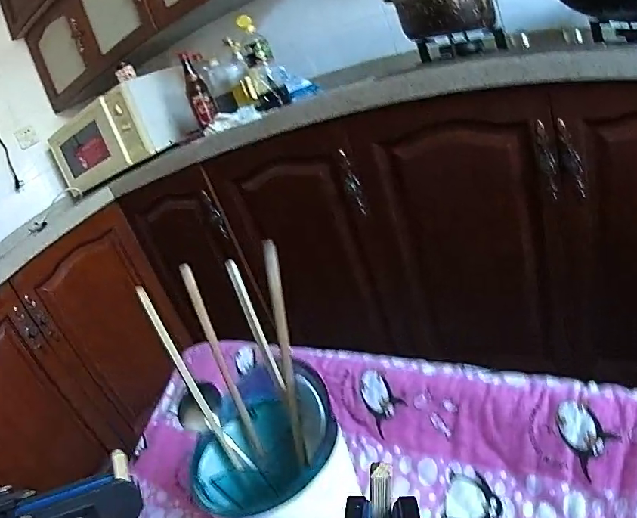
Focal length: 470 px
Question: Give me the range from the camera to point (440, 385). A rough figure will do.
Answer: about 0.39 metres

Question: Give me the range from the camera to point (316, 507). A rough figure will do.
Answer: about 0.27 metres

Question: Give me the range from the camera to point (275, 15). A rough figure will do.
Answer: about 1.42 metres

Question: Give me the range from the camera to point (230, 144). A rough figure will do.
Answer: about 1.05 metres

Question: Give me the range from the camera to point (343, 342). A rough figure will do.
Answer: about 1.24 metres

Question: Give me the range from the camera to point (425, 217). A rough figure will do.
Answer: about 0.94 metres

